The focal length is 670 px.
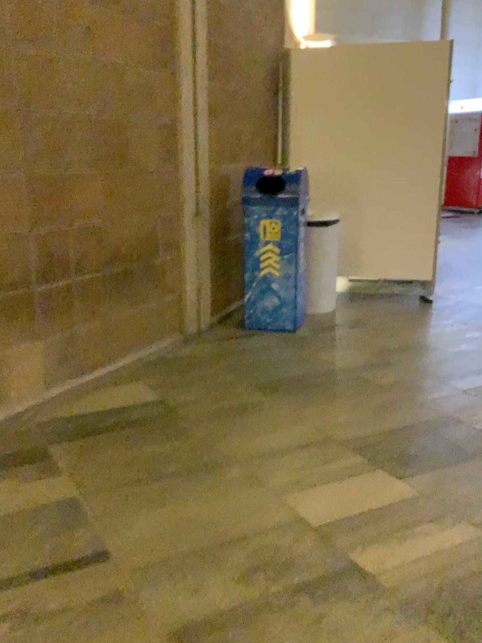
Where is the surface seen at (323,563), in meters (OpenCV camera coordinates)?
(0.24, 0.70, 1.92)

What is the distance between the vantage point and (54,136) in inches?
119

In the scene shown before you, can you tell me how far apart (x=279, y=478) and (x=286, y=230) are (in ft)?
7.27

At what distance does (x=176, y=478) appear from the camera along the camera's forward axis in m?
2.44

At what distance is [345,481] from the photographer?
2.41 meters

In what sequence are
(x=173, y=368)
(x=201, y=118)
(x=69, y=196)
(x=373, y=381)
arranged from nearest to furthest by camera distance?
(x=69, y=196) < (x=373, y=381) < (x=173, y=368) < (x=201, y=118)

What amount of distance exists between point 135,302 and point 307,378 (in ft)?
3.45

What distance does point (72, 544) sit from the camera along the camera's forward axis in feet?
6.62

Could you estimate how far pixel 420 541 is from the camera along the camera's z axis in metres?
2.03

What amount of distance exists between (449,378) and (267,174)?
1.80 meters

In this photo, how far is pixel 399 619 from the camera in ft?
5.52

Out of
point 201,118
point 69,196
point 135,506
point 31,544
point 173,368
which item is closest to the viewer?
point 31,544

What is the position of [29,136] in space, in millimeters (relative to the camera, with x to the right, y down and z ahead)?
(-910, -792, 2887)

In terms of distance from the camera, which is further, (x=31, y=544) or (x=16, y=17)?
(x=16, y=17)

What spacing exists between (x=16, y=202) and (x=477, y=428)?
7.18ft

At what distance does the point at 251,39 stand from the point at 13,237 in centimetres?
289

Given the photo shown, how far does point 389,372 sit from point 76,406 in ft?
5.38

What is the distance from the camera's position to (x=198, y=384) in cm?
343

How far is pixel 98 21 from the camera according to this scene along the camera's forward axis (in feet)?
10.5

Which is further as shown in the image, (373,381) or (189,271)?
(189,271)

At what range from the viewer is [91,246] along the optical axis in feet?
11.0

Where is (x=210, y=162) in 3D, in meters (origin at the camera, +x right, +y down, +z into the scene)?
(-0.20, -1.04, 4.38)

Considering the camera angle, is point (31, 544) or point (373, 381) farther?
point (373, 381)
